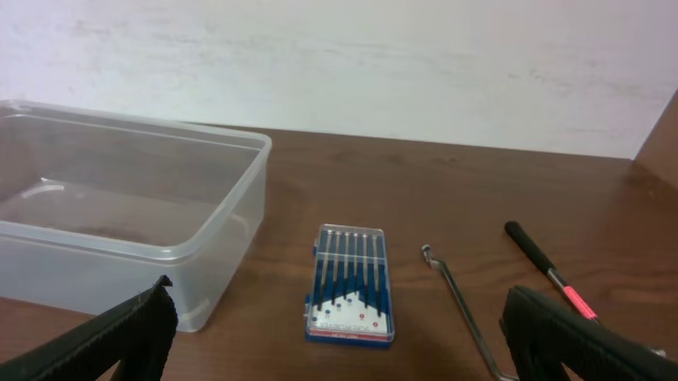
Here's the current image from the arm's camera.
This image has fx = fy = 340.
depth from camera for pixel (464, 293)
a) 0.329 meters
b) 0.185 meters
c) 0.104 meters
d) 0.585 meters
a

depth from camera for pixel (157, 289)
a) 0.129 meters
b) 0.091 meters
b

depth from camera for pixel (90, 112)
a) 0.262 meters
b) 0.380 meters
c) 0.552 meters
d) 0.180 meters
b

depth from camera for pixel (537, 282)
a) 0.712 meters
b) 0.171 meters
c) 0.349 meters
c

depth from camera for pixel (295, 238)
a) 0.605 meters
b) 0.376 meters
b

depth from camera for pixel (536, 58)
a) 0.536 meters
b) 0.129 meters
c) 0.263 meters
a

